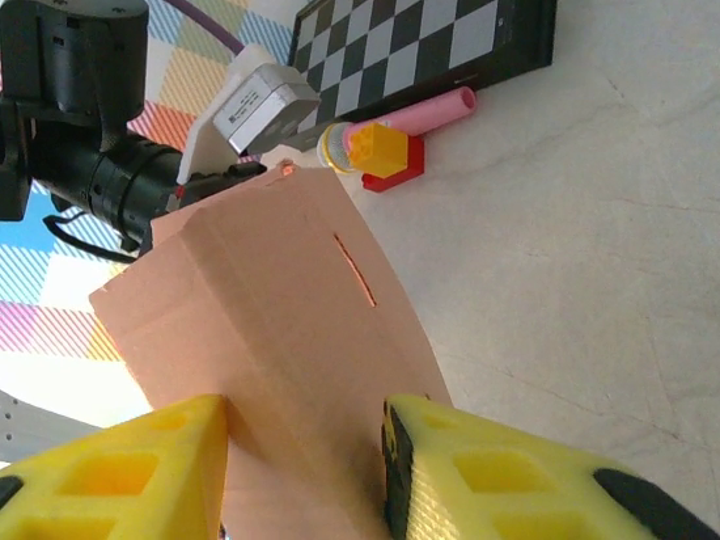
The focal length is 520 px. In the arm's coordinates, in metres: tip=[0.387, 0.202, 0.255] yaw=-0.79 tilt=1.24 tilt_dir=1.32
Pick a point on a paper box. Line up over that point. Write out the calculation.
Paper box: at (265, 300)
Going straight down, the gripper lands at: (303, 421)
Offset right in the picture ≈ 0.010 m, after correcting for the viewing angle (in raw pixels, the point is left of the landing spot)
Offset up in the picture ≈ 0.017 m
Picture right, in the arm's axes = (cos(yaw), sin(yaw)) = (cos(-0.79), sin(-0.79)) = (0.704, -0.710)
Picture up, in the arm's axes = (-sin(yaw), cos(yaw)) = (0.710, 0.704)
Move = offset right × picture right + offset up × picture up = 0.010 × (0.704, -0.710) + 0.017 × (0.710, 0.704) = (0.019, 0.005) m
Target = tip + move = (0.387, 0.202) + (0.019, 0.005) = (0.406, 0.207) m
Distance to move = √(0.019² + 0.005²) = 0.01965 m
Lined up to begin with (within 0.02 m)? 0.01965 < 0.02, so yes
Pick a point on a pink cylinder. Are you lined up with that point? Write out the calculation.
Pink cylinder: at (453, 106)
Going straight down, the gripper lands at: (303, 421)
Offset right in the picture ≈ -0.114 m, after correcting for the viewing angle (in raw pixels, the point is right of the landing spot)
Offset up in the picture ≈ 0.264 m
Picture right, in the arm's axes = (cos(yaw), sin(yaw)) = (cos(-0.79), sin(-0.79)) = (0.704, -0.710)
Picture up, in the arm's axes = (-sin(yaw), cos(yaw)) = (0.710, 0.704)
Move = offset right × picture right + offset up × picture up = -0.114 × (0.704, -0.710) + 0.264 × (0.710, 0.704) = (0.107, 0.267) m
Target = tip + move = (0.387, 0.202) + (0.107, 0.267) = (0.494, 0.469) m
Distance to move = √(0.107² + 0.267²) = 0.288 m
Lined up (within 0.02 m)? 0.288 ≥ 0.02, so no
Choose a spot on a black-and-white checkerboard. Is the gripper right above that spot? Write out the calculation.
Black-and-white checkerboard: at (424, 8)
Going straight down, the gripper lands at: (303, 421)
Offset right in the picture ≈ -0.105 m, after correcting for the viewing angle (in raw pixels, the point is right of the landing spot)
Offset up in the picture ≈ 0.352 m
Picture right, in the arm's axes = (cos(yaw), sin(yaw)) = (cos(-0.79), sin(-0.79)) = (0.704, -0.710)
Picture up, in the arm's axes = (-sin(yaw), cos(yaw)) = (0.710, 0.704)
Move = offset right × picture right + offset up × picture up = -0.105 × (0.704, -0.710) + 0.352 × (0.710, 0.704) = (0.176, 0.322) m
Target = tip + move = (0.387, 0.202) + (0.176, 0.322) = (0.563, 0.524) m
Distance to move = √(0.176² + 0.322²) = 0.367 m
Lined up (within 0.02 m)? 0.367 ≥ 0.02, so no
